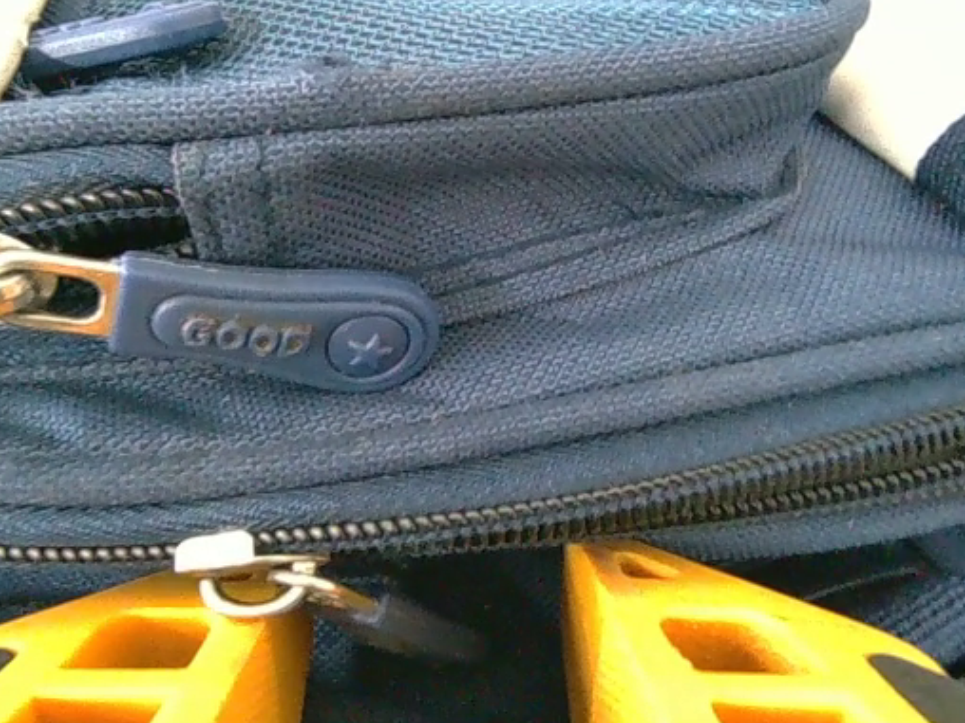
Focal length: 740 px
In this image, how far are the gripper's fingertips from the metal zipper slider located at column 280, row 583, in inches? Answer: ~1.0 in
